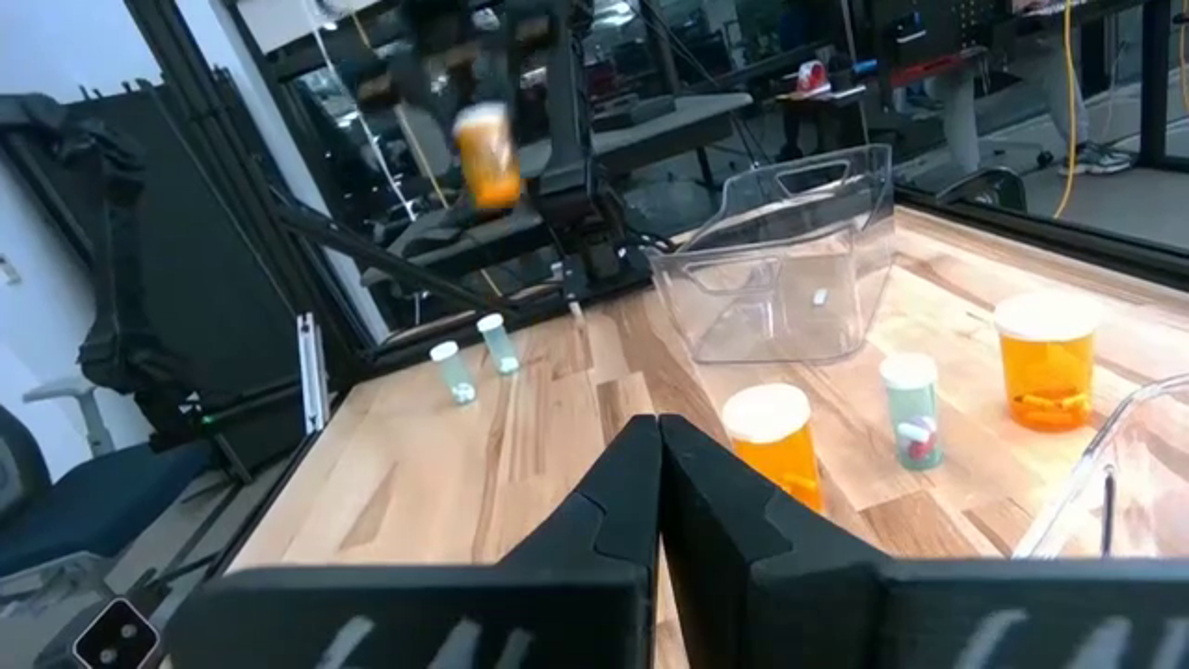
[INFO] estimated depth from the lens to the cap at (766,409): 32 centimeters
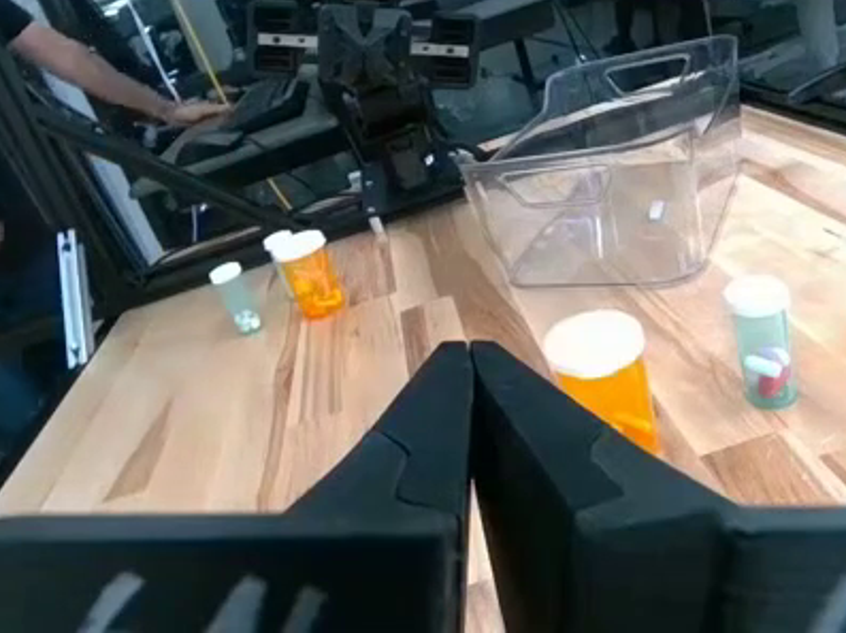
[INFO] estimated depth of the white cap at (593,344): 32 centimeters
